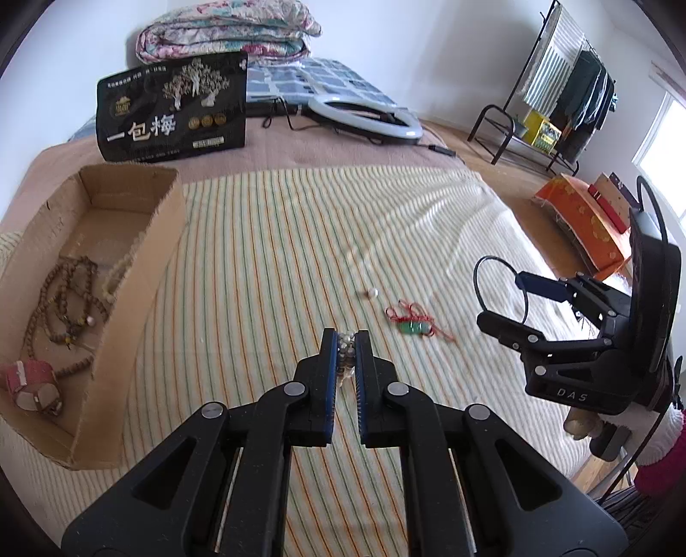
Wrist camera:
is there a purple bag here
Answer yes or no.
no
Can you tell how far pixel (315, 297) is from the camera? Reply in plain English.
The distance from the camera to pixel (315, 297) is 22.3 centimetres.
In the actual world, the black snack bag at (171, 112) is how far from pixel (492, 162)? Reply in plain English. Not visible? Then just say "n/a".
The straight-line distance between the black snack bag at (171, 112) and pixel (492, 162) is 185.8 centimetres.
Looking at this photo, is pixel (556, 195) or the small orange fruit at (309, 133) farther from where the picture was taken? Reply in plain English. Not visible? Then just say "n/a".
n/a
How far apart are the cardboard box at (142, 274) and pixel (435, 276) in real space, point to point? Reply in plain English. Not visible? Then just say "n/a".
Between the cardboard box at (142, 274) and pixel (435, 276), the distance is 27.3 centimetres.
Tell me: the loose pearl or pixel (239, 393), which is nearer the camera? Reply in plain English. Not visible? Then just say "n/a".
Checking the loose pearl against pixel (239, 393), the one with less depth is pixel (239, 393).
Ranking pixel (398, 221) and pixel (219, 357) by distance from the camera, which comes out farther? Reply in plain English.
Comparing pixel (398, 221) with pixel (219, 357), the object at greater depth is pixel (398, 221).
